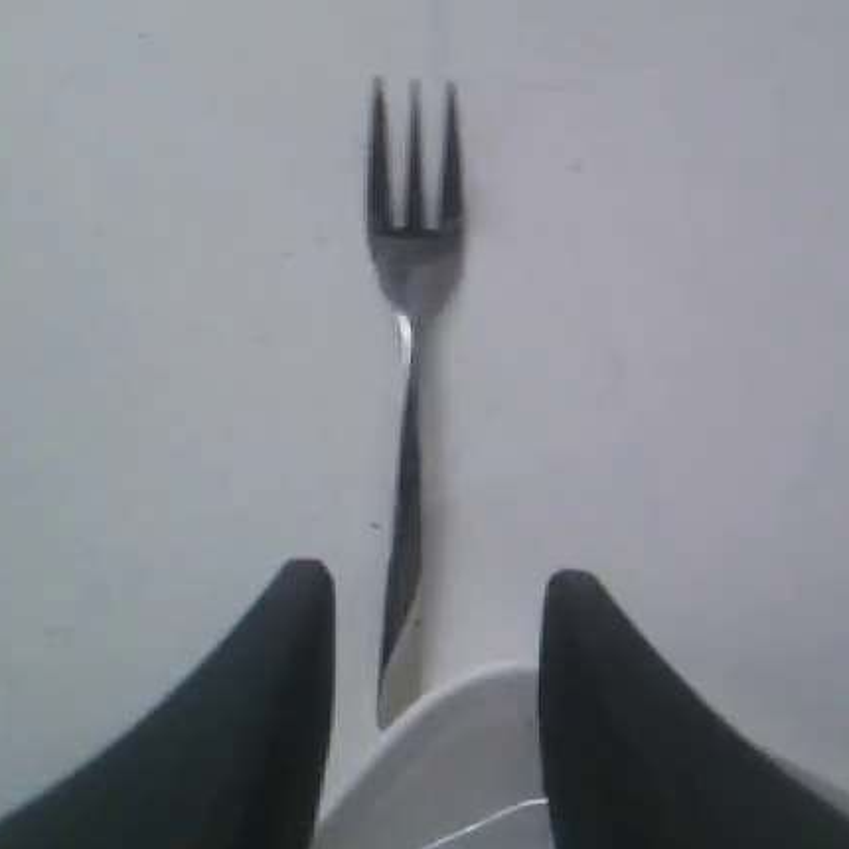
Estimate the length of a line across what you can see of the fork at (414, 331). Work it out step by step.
Physical size ≈ 14.3 cm
Edges: (414, 81), (414, 658)
Apparent size = 658 - 81 = 577 px
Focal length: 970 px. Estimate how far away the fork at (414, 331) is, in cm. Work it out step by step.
Distance from the camera = focal length * physical size / apparent size = 970 * 14.3 / 577 = 24.0 cm
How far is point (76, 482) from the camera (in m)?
0.24
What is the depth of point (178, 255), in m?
0.24
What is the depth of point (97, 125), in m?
0.24
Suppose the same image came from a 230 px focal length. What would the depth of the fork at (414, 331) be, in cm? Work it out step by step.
Distance from the camera = focal length * physical size / apparent size = 230 * 14.3 / 577 = 5.7 cm
